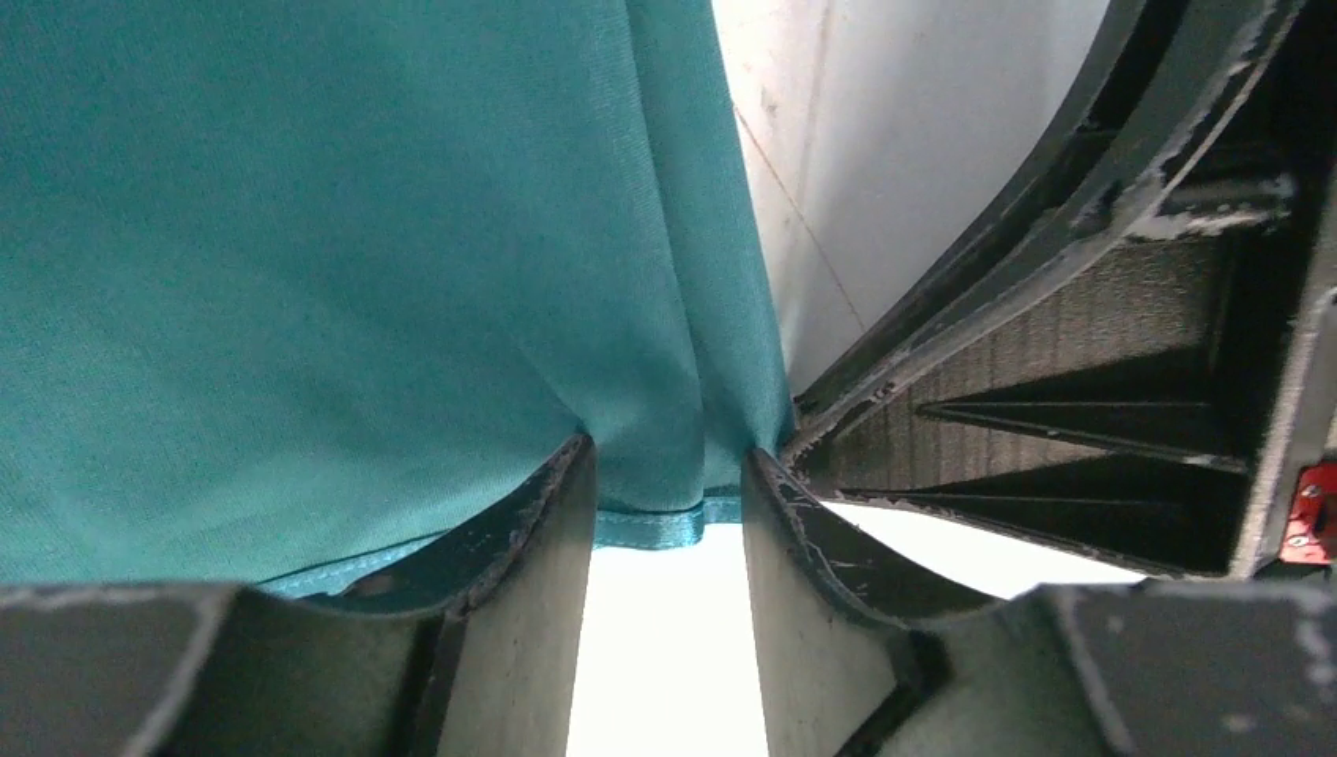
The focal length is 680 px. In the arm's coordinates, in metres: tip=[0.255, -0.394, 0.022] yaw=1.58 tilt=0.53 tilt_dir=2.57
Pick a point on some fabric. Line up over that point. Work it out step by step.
Fabric: at (382, 261)
Going straight down, the gripper lands at: (664, 462)
Offset right in the picture ≈ -0.051 m
Offset up in the picture ≈ 0.047 m
Picture right, in the arm's axes = (cos(yaw), sin(yaw)) = (cos(1.58), sin(1.58)) = (-0.009, 1.000)
Picture up, in the arm's axes = (-sin(yaw), cos(yaw)) = (-1.000, -0.009)
Move = offset right · picture right + offset up · picture up = -0.051 · (-0.009, 1.000) + 0.047 · (-1.000, -0.009) = (-0.047, -0.051) m
Goal = tip + move = (0.255, -0.394) + (-0.047, -0.051) = (0.208, -0.445) m
Length of the move = √((-0.047)² + (-0.051)²) = 0.069 m
Lined up before moving (within 0.02 m)? 0.069 ≥ 0.02, so no
